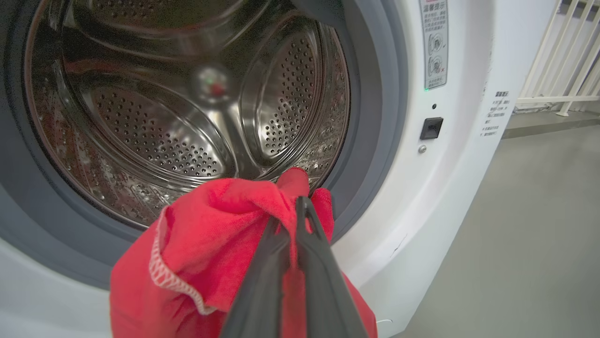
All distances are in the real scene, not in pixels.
the point at (281,121) to the point at (126,241) dist - 0.350 meters
the point at (160,133) distance from viewpoint - 0.439 meters
the point at (488,230) range from camera - 0.714 meters
Distance (the point at (488,230), the point at (99,82)) - 1.067 meters
